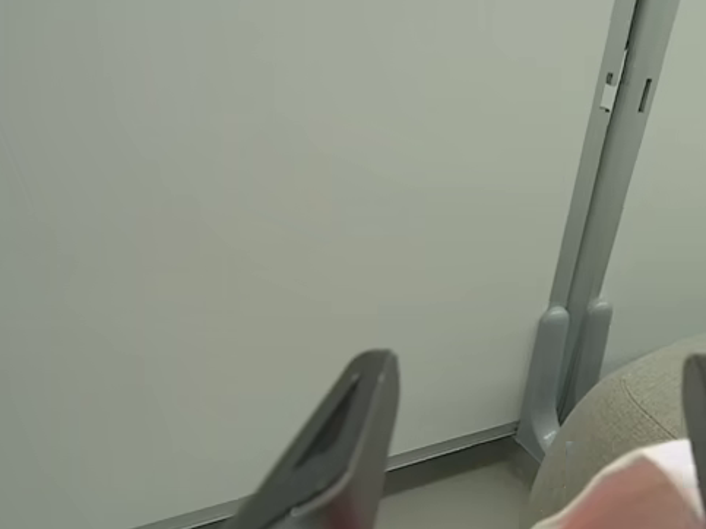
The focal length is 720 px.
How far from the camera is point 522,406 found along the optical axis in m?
0.828

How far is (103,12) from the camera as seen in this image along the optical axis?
49.4cm

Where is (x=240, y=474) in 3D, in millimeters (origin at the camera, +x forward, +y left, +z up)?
(689, 102, -196)

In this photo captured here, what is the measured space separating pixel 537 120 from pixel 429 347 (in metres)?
0.247

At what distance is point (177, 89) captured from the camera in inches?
20.89

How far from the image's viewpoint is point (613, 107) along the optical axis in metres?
0.707

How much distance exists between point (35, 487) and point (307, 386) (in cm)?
22.6

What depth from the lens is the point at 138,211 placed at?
554 mm

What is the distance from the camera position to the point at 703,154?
0.777m

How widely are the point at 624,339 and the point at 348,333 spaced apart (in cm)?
39.4

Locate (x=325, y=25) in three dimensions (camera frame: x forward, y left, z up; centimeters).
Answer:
(55.2, 1.6, 17.3)

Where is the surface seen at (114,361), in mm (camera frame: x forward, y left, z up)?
(594, 177, -76)

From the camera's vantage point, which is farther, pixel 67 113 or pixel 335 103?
pixel 335 103

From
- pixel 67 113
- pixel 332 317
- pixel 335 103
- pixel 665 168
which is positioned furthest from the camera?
pixel 665 168

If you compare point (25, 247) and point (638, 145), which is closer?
point (25, 247)

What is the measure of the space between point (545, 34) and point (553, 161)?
12.2cm

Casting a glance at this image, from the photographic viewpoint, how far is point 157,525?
2.218 ft

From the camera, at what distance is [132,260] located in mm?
568

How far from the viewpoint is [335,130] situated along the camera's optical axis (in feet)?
1.931

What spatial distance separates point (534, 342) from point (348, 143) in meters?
0.336

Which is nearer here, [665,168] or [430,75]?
[430,75]

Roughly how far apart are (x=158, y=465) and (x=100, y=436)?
0.198 feet

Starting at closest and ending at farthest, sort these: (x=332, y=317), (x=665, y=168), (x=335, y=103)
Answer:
(x=335, y=103) → (x=332, y=317) → (x=665, y=168)
